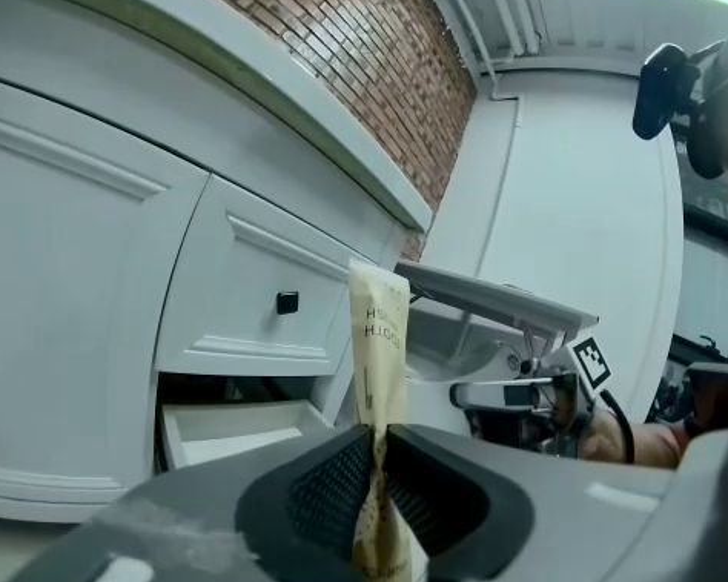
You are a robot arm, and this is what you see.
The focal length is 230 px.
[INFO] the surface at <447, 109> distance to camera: 119.5 centimeters
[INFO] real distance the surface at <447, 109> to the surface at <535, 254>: 101.6 centimeters
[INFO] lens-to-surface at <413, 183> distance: 113.8 centimeters
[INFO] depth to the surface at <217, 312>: 24.2 centimeters
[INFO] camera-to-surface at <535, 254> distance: 99.9 centimeters
